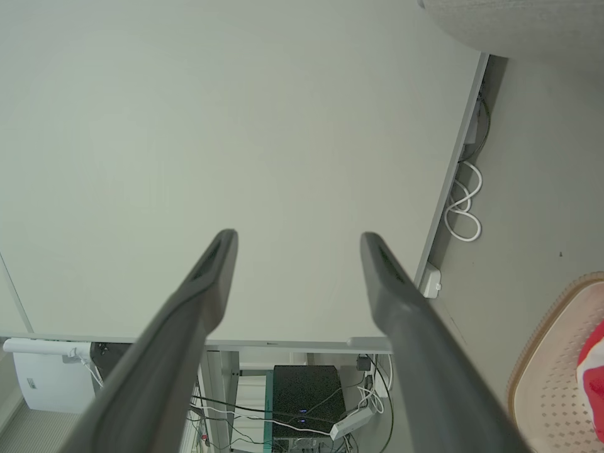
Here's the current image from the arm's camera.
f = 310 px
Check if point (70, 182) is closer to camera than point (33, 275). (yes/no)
Yes.
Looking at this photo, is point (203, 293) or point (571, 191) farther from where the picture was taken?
Farther: point (571, 191)
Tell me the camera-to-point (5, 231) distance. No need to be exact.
That's 77 centimeters.
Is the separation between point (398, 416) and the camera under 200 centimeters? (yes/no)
Yes.
